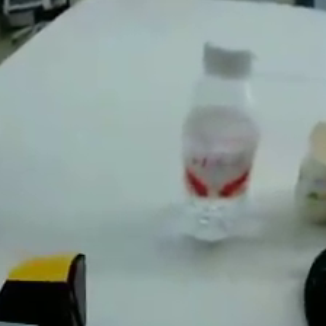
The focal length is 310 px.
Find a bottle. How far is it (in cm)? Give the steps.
Location: (214, 147)
Endpoints: (182, 142), (258, 142)
Span in the image = 258 - 182 = 76 px
Actual span ≈ 5.3 cm
Distance = focal length * actual span / span in the image = 310 * 5.3 / 76 = 21.6 cm
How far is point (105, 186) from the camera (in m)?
0.315
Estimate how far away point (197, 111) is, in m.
0.201
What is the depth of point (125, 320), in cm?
20.0
